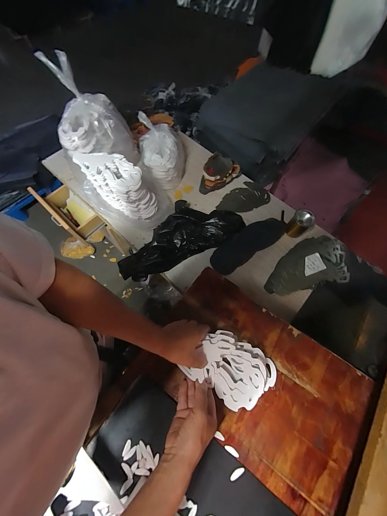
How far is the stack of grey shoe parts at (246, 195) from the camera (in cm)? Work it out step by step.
Edges: (216, 209), (265, 188)
True size ≈ 22.3 cm
Size in pixels = sqrt((265 - 216)^2 + (209 - 188)^2) = 53 px
Focal length ≈ 210 px
Depth = focal length * true size / size in pixels = 210 * 22.3 / 53 = 88.4 cm
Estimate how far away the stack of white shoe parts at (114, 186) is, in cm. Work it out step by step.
Edges: (95, 153), (151, 218)
True size ≈ 29.9 cm
Size in pixels = sqrt((151 - 95)^2 + (218 - 153)^2) = 86 px
Depth = focal length * true size / size in pixels = 210 * 29.9 / 86 = 73.0 cm
